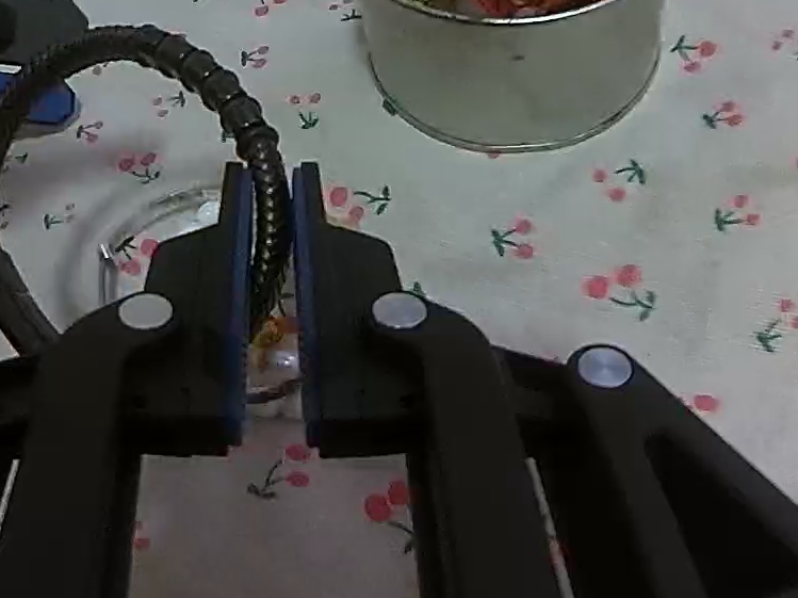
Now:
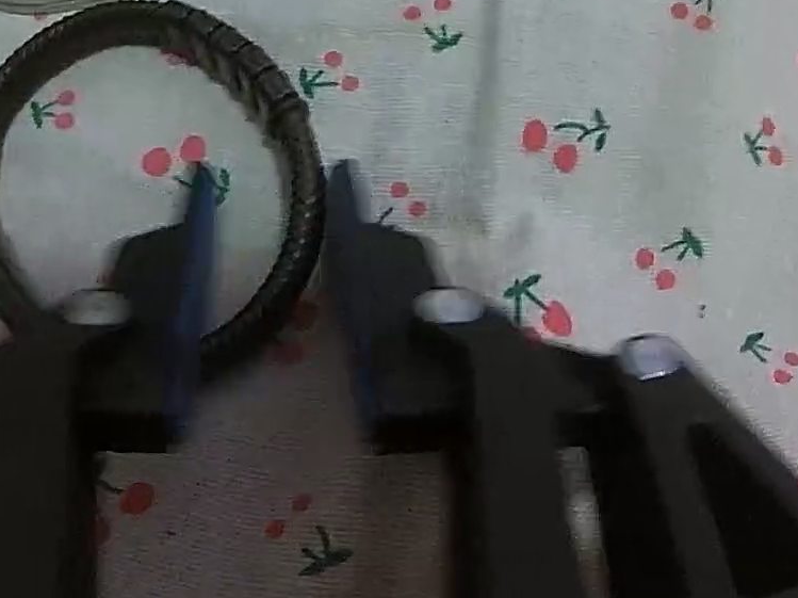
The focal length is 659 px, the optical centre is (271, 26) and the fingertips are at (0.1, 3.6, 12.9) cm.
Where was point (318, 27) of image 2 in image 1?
[732, 176]
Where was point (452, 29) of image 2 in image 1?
out of view
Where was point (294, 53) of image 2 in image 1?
[713, 197]
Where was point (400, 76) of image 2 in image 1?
[792, 218]
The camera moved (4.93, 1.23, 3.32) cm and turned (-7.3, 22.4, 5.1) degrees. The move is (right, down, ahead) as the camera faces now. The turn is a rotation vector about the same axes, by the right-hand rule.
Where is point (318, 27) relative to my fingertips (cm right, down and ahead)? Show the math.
Match in image 1: (732, 176)
Lens distortion: too large to triangulate
Estimated depth ≈ 14.0 cm
Right of the camera = (x - centre x) * depth / focal length = (318 - 271) * 14.0 / 659 = 1.0 cm
Down from the camera = (y - centre y) * depth / focal length = (27 - 26) * 14.0 / 659 = 0.0 cm
From the fingertips = (right, down, depth) - fingertips = (1.0, 0.0, 14.0) - (0.1, 3.6, 12.9) = (0.9, -3.6, 1.1) cm
Between the fingers? no
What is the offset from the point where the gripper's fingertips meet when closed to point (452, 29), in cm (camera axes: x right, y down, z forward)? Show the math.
Match in image 1: out of view, so can't triangulate
Estimated depth ≈ 13.3 cm
Right of the camera = (x - centre x) * depth / focal length = (452 - 271) * 13.3 / 659 = 3.7 cm
Down from the camera = (y - centre y) * depth / focal length = (29 - 26) * 13.3 / 659 = 0.1 cm
From the fingertips = (right, down, depth) - fingertips = (3.7, 0.1, 13.3) - (0.1, 3.6, 12.9) = (3.6, -3.5, 0.4) cm
Between the fingers? no
